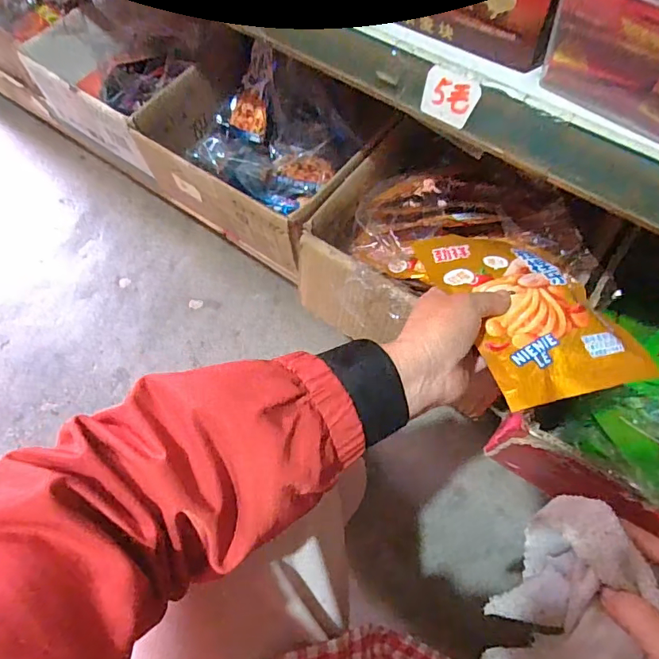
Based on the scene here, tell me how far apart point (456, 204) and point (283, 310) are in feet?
1.278

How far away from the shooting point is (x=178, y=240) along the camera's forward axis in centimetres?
89.4

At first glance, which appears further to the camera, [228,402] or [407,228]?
[407,228]

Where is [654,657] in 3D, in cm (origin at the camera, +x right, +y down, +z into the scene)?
(17.3, 17.4, 25.1)

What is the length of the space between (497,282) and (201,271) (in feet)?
2.028

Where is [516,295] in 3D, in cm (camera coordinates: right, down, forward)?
(14.3, -2.6, 36.4)

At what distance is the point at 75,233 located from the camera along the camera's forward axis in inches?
36.63

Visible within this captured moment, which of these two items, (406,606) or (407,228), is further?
(406,606)

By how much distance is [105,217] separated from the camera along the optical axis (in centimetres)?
93.6

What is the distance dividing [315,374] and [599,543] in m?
0.203

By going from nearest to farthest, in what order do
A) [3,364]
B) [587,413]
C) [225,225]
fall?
1. [587,413]
2. [225,225]
3. [3,364]

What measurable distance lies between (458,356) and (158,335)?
661 millimetres

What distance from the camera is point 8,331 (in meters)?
0.836

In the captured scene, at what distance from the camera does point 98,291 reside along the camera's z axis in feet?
2.853

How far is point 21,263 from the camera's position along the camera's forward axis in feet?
2.978

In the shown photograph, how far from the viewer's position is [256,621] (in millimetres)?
299

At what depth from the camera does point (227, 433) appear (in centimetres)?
23.9

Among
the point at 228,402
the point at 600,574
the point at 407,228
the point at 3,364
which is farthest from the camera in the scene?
the point at 3,364

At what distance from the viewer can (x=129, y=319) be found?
84.8cm

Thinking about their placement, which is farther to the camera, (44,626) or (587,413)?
(587,413)

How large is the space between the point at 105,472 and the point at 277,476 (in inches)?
3.25

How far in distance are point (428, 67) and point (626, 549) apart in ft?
1.158

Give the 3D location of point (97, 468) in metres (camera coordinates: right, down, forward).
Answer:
(-0.109, 0.066, 0.218)
